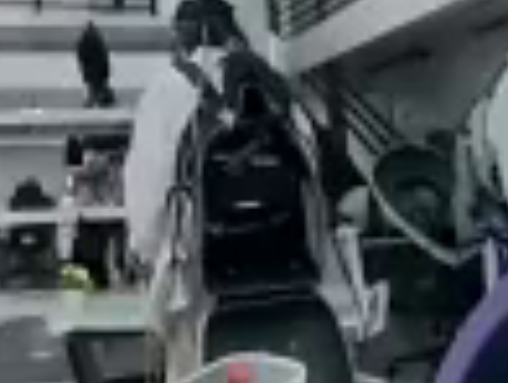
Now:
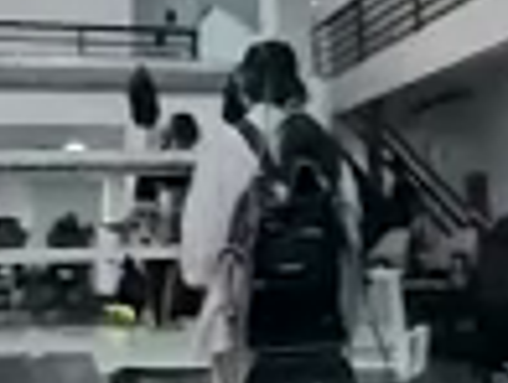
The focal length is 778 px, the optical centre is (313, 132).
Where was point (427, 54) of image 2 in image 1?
[386, 12]
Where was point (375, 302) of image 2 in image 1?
[336, 259]
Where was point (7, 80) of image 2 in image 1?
out of view
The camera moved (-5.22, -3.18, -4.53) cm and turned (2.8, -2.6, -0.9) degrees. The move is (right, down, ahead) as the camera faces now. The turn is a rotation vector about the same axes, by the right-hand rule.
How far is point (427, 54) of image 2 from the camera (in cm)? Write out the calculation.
Match in image 1: (386, 12)
Lens distortion: small
Without the rotation = (386, 12) rotated by (-2.8, 2.6, 0.9) degrees = (423, 52)
Parallax in x = 423 - 427 = -4 px, too small to triangulate
Depth ≈ 532.1 cm
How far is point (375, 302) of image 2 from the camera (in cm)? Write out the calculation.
Match in image 1: (336, 259)
Lens distortion: small
Without the rotation = (336, 259) rotated by (-2.8, 2.6, 0.9) degrees = (369, 299)
Parallax in x = 369 - 375 = -6 px, too small to triangulate
Depth ≈ 347.8 cm
